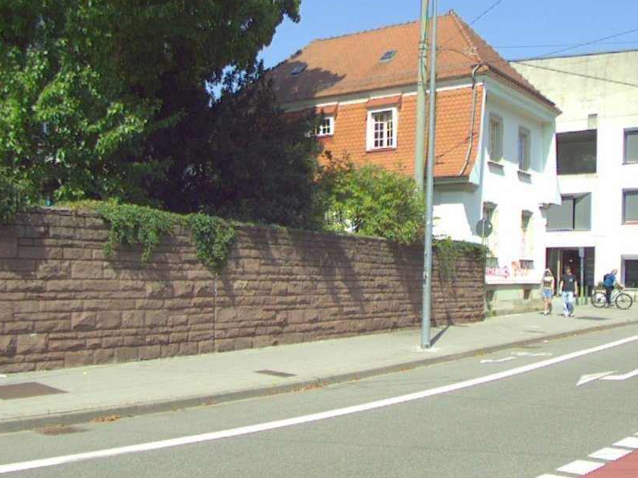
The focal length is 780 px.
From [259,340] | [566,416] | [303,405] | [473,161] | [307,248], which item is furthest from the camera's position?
[473,161]

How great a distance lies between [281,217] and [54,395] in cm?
951

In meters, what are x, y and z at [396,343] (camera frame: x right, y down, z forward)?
(1.61, 2.14, 16.71)

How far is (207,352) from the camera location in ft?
46.0

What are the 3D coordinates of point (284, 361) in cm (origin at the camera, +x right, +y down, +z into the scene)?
(-60, 200, 1320)

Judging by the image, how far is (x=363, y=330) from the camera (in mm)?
19049

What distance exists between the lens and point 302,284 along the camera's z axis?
55.2ft

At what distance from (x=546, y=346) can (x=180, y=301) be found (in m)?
9.16

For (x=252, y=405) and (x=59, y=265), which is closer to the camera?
(x=252, y=405)

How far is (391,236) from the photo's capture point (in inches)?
792

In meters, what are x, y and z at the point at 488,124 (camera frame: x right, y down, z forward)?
(5.79, -3.82, 27.98)

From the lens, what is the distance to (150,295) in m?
13.0

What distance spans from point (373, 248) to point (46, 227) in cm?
968

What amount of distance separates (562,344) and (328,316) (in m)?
5.62

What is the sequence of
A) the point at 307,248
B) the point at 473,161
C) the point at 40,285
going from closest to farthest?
1. the point at 40,285
2. the point at 307,248
3. the point at 473,161

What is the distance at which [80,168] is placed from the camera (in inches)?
586

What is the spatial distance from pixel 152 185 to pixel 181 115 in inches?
63.8

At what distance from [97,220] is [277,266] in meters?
4.71

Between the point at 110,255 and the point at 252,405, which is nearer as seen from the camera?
the point at 252,405

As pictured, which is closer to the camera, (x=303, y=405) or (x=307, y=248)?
(x=303, y=405)

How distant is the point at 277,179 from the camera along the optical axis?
18.7m

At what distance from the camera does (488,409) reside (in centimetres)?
954

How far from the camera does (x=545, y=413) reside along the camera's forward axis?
9.19 m
